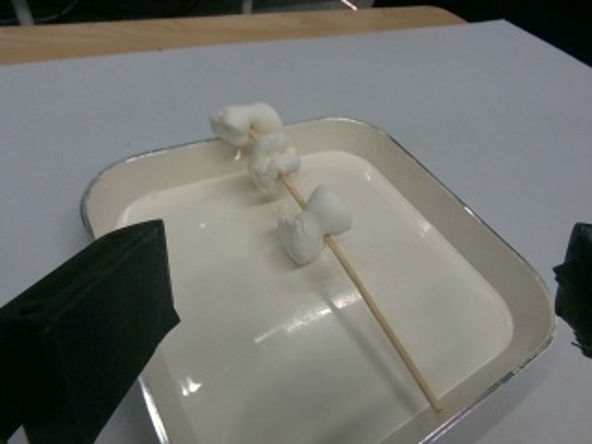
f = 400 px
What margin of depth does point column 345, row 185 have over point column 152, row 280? 0.123 m
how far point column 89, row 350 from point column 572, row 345 0.179 m
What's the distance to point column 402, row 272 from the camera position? 0.173 m
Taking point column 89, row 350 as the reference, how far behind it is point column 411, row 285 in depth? 0.103 m
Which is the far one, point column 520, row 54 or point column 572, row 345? point column 520, row 54
